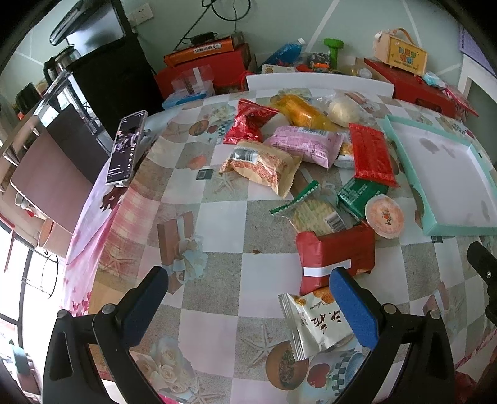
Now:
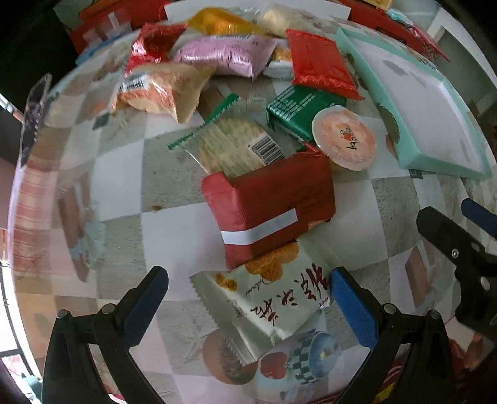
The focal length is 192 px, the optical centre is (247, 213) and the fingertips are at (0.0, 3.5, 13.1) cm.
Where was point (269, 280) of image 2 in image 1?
[326, 302]
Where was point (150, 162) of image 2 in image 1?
[252, 219]
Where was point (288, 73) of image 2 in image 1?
[350, 165]
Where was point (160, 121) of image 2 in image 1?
[260, 190]
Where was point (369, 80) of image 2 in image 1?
[406, 165]
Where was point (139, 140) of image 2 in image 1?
[242, 200]
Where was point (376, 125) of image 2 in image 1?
[409, 203]
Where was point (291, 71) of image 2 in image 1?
[352, 164]
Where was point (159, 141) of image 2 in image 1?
[259, 204]
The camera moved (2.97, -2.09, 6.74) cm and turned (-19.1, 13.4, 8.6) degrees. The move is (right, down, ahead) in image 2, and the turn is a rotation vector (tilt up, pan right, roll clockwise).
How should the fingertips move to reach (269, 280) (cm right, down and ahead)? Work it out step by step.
In image 1: (326, 302)
Lens distortion: too large to triangulate
Estimated depth ≈ 10.0 cm
Right of the camera ≈ 1.2 cm
Down from the camera ≈ 3.7 cm
Offset = (right, down, depth) − fingertips = (1.2, 3.7, 10.0) − (0.0, 3.5, 13.1) = (1.2, 0.2, -3.1) cm
Between the fingers? maybe
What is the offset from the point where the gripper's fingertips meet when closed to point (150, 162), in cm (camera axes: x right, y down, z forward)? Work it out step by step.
In image 1: (252, 219)
Lens distortion: too large to triangulate
Estimated depth ≈ 13.7 cm
Right of the camera ≈ -7.9 cm
Down from the camera ≈ -4.1 cm
Offset = (right, down, depth) − fingertips = (-7.9, -4.1, 13.7) − (0.0, 3.5, 13.1) = (-7.9, -7.6, 0.6) cm
Between the fingers? no
